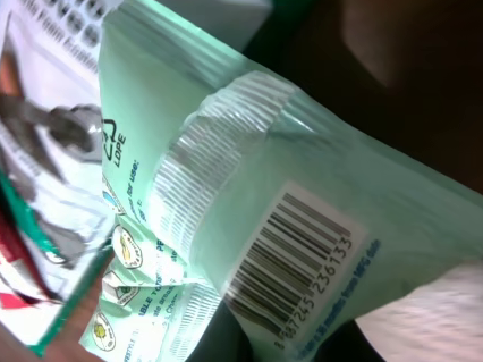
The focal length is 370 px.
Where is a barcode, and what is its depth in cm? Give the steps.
Location: (302, 247)
Opposite edges: (251, 240), (331, 288)
Apparent size = √((331 − 251)² + (288 − 240)²) = 93 px
Real size ≈ 1.6 cm
Depth = focal length × real size ÷ apparent size = 370 × 1.6 ÷ 93 = 6.4 cm
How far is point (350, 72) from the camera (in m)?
0.076
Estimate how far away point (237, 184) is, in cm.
6.7
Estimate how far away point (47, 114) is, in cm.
10.7
